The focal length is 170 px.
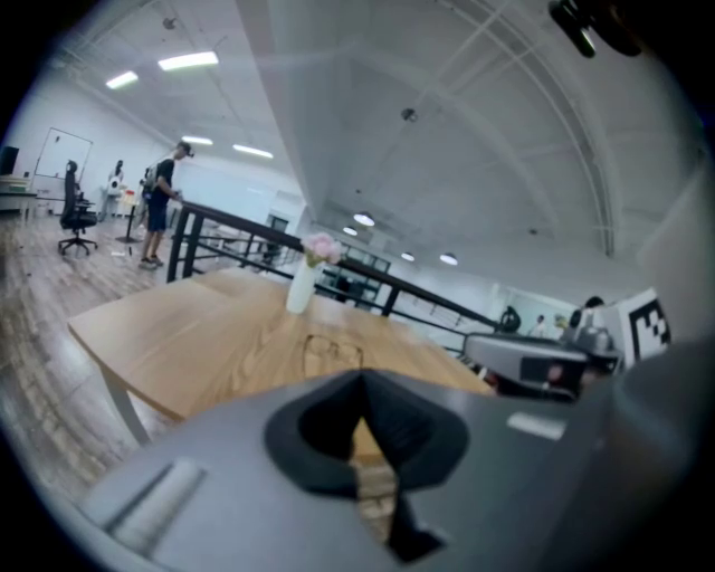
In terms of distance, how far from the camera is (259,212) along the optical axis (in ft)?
13.61

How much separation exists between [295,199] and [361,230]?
280.3cm

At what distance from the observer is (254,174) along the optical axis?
12.442ft

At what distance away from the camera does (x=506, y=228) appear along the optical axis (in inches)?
139.15

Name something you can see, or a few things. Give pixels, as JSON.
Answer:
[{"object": "glasses", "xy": [334, 352]}]

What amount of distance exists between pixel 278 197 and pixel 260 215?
29.28 inches

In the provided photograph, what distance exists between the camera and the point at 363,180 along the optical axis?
3.96 meters

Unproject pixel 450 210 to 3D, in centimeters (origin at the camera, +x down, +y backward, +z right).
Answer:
(-202.3, -396.6, 247.1)

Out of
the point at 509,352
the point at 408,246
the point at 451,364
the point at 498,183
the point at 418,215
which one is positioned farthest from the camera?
the point at 408,246

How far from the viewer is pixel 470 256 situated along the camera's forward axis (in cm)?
527.5

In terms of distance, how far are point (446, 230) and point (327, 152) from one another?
4.21 metres

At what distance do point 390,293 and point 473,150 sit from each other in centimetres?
300.2

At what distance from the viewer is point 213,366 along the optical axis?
21.8 centimetres

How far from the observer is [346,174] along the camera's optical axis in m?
3.91

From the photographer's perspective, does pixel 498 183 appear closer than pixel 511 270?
Yes

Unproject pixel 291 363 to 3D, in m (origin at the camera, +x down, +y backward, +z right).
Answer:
(0.165, -0.324, -0.143)

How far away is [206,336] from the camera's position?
0.881 feet
